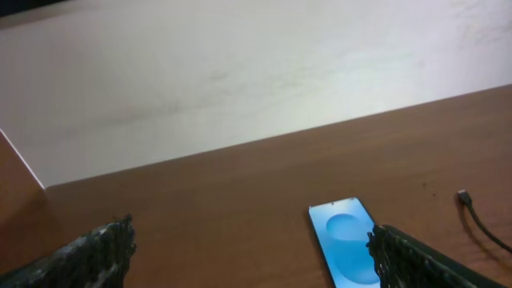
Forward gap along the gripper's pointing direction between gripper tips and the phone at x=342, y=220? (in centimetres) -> 18.8
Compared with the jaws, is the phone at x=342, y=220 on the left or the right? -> right
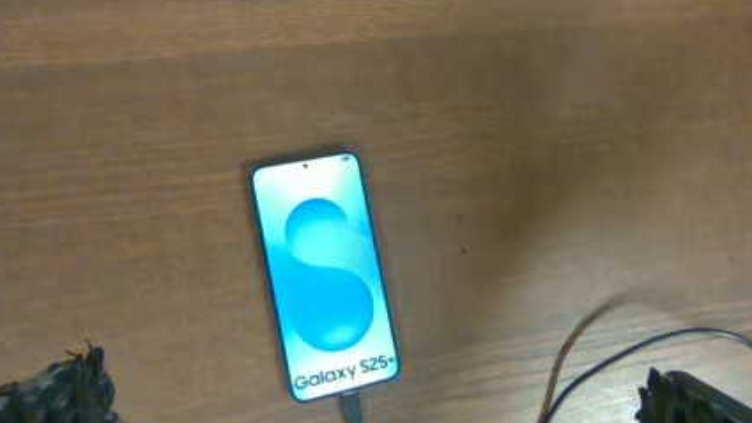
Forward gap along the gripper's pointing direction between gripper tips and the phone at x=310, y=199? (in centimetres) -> 27.4
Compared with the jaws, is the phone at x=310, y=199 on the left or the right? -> left
